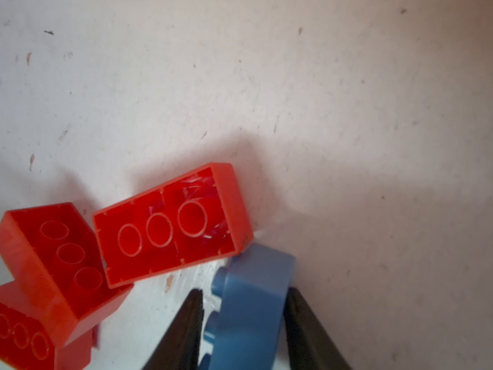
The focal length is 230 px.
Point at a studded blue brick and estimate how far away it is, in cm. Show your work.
Pixel: (250, 285)
Edge pixels: (220, 308), (281, 321)
Size in the image = sqrt((281 - 220)**2 + (321 - 308)**2) = 62 px
Physical size ~ 2.1 cm
Depth = focal length * physical size / size in the image = 230 * 2.1 / 62 = 7.8 cm
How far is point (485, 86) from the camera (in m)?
0.08
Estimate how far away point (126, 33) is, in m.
0.12
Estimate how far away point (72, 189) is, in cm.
14.0
